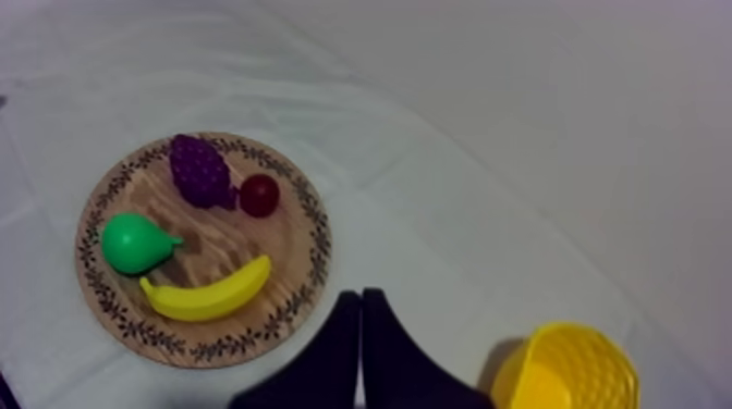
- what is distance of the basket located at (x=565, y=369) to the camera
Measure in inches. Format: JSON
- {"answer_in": 18.3}
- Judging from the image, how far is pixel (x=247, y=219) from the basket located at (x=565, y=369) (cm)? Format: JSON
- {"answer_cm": 43.3}
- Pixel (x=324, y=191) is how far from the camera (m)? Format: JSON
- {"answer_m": 0.535}
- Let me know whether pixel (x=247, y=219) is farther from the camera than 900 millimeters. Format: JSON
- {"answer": false}
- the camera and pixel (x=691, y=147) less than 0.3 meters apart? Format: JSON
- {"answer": false}
